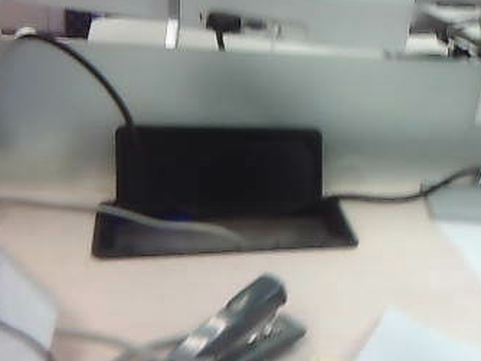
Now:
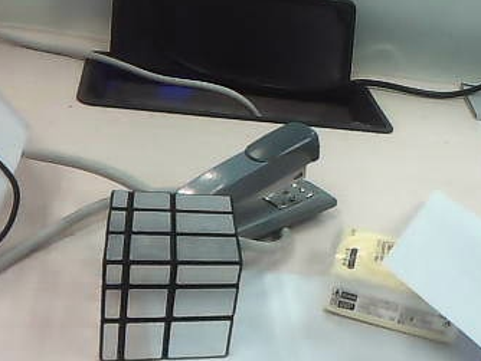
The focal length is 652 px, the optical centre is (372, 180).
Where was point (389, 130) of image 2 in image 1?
[355, 244]
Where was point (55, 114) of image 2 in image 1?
[75, 274]
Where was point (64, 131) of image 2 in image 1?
[82, 289]
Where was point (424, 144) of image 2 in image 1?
[385, 254]
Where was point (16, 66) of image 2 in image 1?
[39, 228]
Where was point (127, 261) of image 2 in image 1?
out of view
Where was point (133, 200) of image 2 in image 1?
out of view
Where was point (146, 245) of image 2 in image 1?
out of view
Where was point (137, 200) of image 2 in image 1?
out of view
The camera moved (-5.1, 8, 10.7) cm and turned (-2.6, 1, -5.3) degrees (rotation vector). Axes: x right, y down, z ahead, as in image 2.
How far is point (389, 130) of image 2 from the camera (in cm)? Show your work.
In image 1: (355, 244)
Lens distortion: small
Corrected for the turn = (355, 244) rotated by (2.6, -1, 5.3) degrees = (339, 212)
Shift in y = 212 − 130 = 82 px
Pixels from centre = 212 − 180 = 32 px
Depth = (focal length × move down − pixels from centre × move ahead) ÷ shift = (652 × 8 − 32 × 10.7) ÷ 82 = (5216 − 342.4) ÷ 82 = 4873.6 ÷ 82 = 59.4 cm
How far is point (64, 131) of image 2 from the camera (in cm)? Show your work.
In image 1: (82, 289)
Lens distortion: small
Corrected for the turn = (82, 289) rotated by (2.6, -1, 5.3) degrees = (62, 232)
Shift in y = 232 − 131 = 101 px
Pixels from centre = 232 − 180 = 52 px
Depth = (focal length × move down − pixels from centre × move ahead) ÷ shift = (652 × 8 − 52 × 10.7) ÷ 101 = (5216 − 556.4) ÷ 101 = 4659.6 ÷ 101 = 46.1 cm
